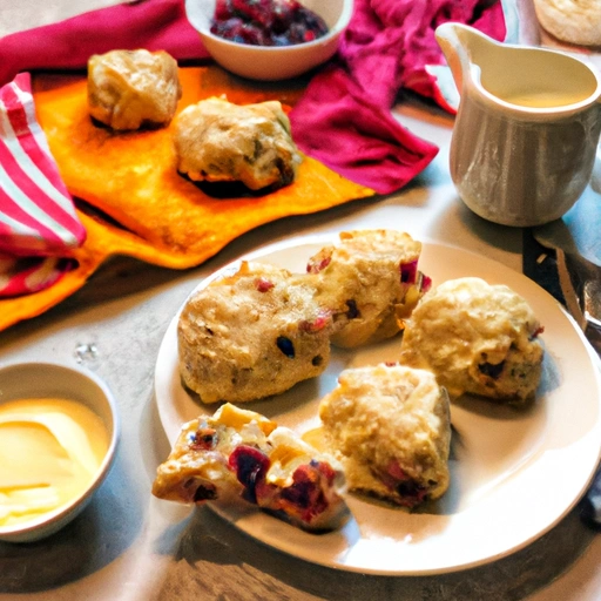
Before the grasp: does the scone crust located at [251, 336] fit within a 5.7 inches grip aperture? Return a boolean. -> true
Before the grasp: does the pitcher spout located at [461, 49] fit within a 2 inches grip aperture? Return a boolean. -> true
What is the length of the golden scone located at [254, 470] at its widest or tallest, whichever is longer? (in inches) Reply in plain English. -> Roughly 2.6 inches at its longest.
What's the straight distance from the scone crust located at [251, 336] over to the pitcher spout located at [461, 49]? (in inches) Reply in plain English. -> They're about 7.7 inches apart.
